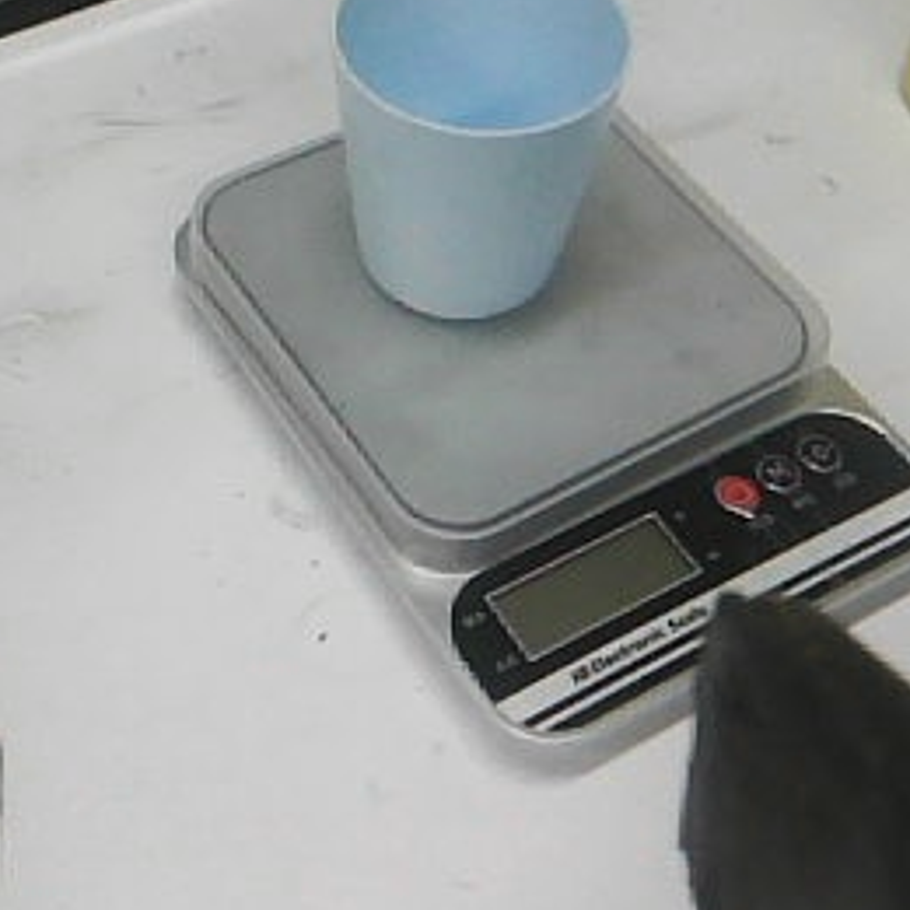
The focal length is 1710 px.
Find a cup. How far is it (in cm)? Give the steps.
Pixel: (477, 50)
Edges: (344, 129), (607, 129)
Size in pixels = 607 - 344 = 263 px
Real size ≈ 6.4 cm
Distance = focal length * real size / size in pixels = 1710 * 6.4 / 263 = 41.6 cm
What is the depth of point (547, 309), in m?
0.476
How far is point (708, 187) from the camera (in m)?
0.564
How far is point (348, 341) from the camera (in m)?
0.466
